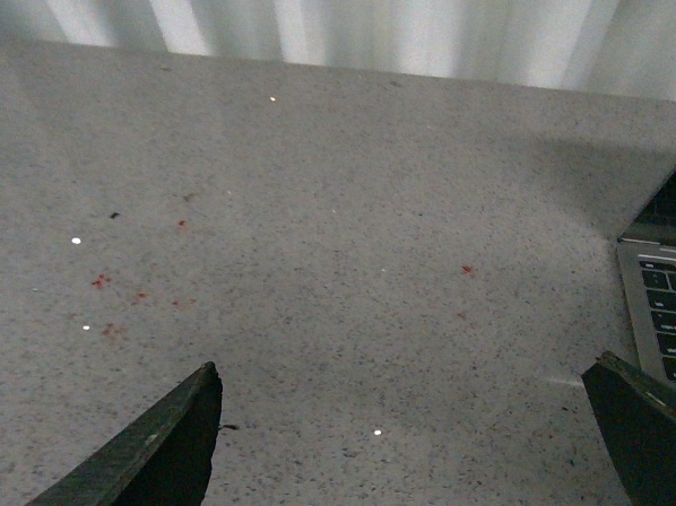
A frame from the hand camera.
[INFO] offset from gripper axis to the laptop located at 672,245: right 9.7in and down 3.6in
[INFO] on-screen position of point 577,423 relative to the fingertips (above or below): below
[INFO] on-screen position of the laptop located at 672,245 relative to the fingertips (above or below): above
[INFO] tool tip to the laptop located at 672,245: 14.4in
